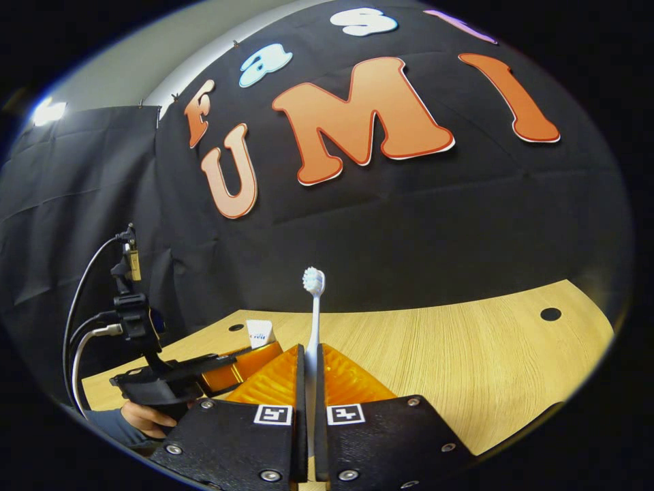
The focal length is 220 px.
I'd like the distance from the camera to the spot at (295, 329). 0.563 m
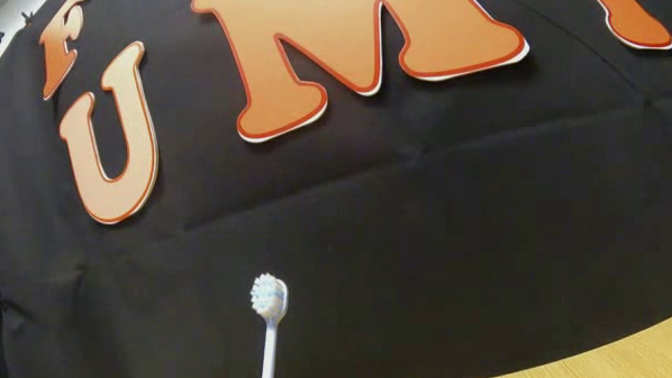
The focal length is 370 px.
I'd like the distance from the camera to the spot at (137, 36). 0.514 m
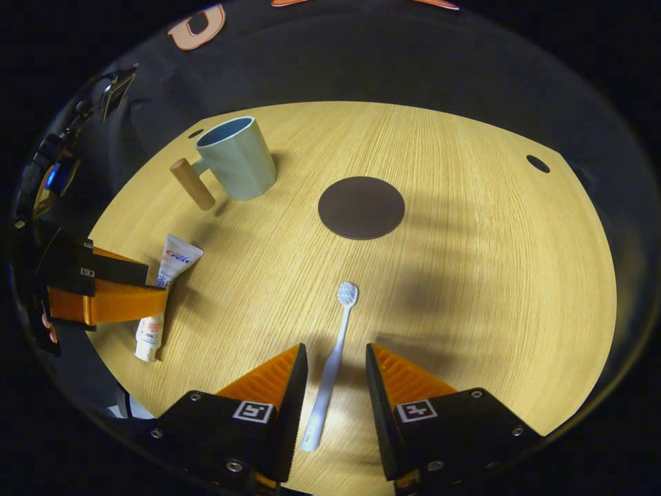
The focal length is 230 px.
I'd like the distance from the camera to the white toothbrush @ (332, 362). 0.140 m
